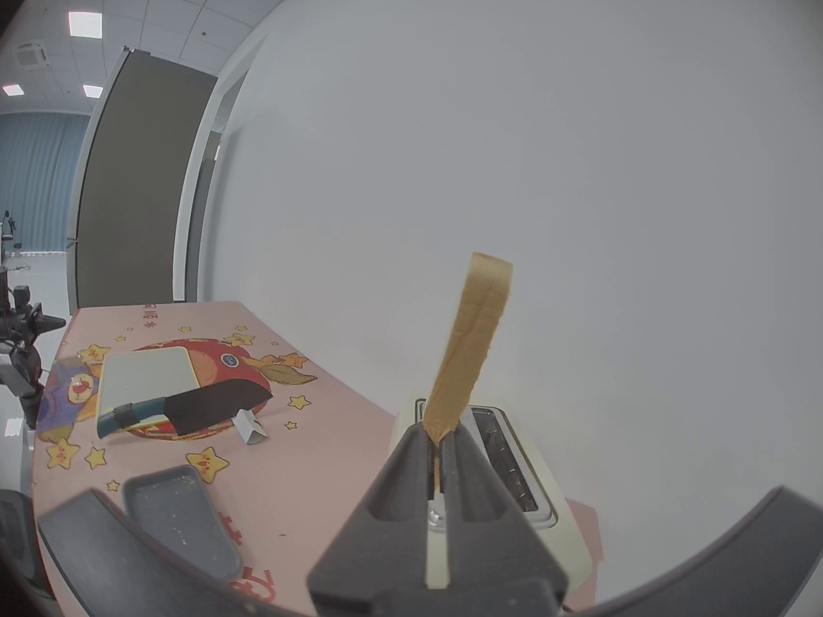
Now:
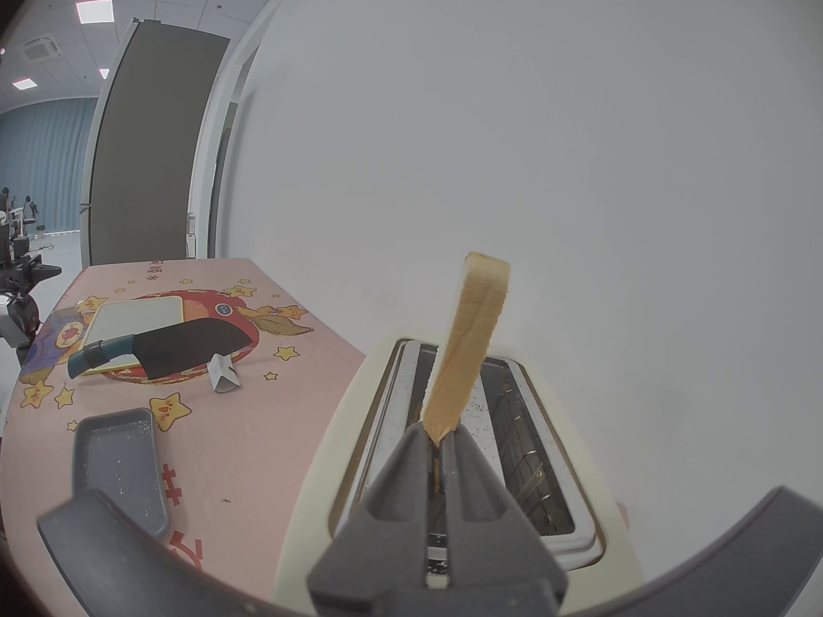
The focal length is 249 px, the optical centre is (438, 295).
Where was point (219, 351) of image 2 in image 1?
[244, 407]
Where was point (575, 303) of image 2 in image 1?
[540, 359]
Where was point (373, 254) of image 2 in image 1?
[373, 314]
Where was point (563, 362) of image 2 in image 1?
[534, 402]
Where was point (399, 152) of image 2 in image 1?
[394, 227]
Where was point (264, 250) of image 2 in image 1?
[256, 296]
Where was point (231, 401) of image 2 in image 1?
[262, 451]
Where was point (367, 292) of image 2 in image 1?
[368, 346]
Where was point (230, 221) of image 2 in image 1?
[216, 260]
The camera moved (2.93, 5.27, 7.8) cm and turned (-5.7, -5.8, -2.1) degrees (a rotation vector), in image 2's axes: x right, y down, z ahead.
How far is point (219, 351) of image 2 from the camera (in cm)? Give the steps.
In image 1: (244, 407)
Lens distortion: too large to triangulate
Depth by eye ≈ 27.0 cm
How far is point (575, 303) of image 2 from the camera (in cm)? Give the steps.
In image 1: (540, 359)
Lens distortion: too large to triangulate
Depth by eye ≈ 23.0 cm
